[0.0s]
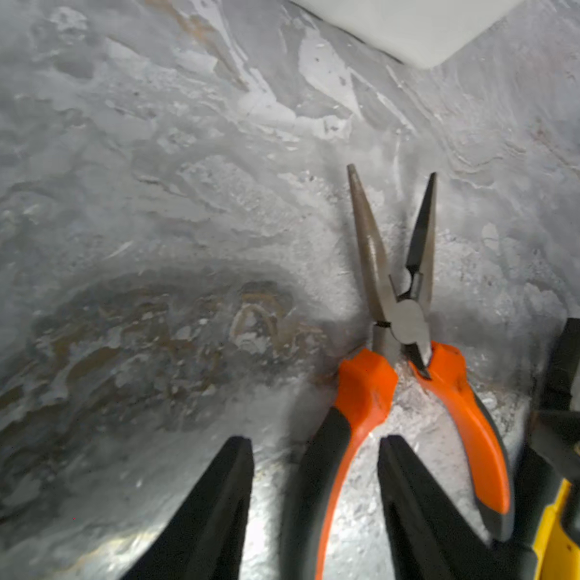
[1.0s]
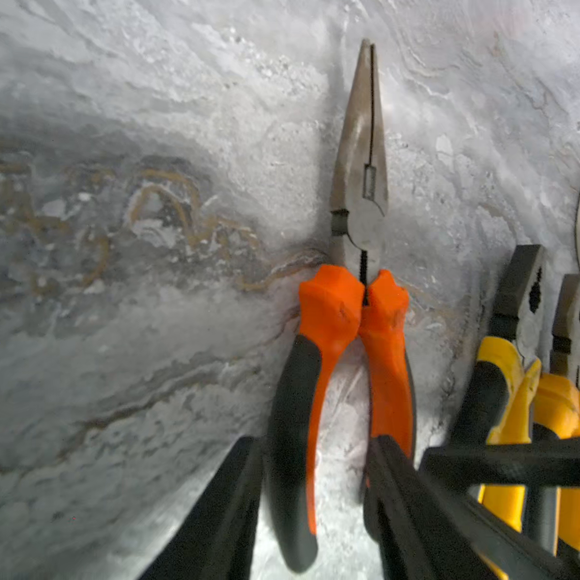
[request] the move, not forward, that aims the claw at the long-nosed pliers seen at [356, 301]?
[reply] right by 0.01 meters / up by 0.03 meters
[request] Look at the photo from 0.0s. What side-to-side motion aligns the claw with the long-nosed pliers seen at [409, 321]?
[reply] right by 0.04 meters
